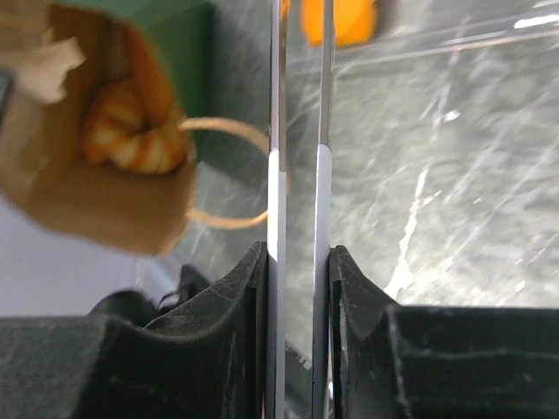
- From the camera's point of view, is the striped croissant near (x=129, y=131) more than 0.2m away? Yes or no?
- Yes
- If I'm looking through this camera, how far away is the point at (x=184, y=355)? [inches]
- ~2.0in
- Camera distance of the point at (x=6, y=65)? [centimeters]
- ~28.7cm
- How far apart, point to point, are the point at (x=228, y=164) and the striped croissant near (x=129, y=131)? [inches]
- ~4.9in
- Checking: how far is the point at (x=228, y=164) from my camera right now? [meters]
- ~0.473m
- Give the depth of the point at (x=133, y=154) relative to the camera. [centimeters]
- ~38.2cm
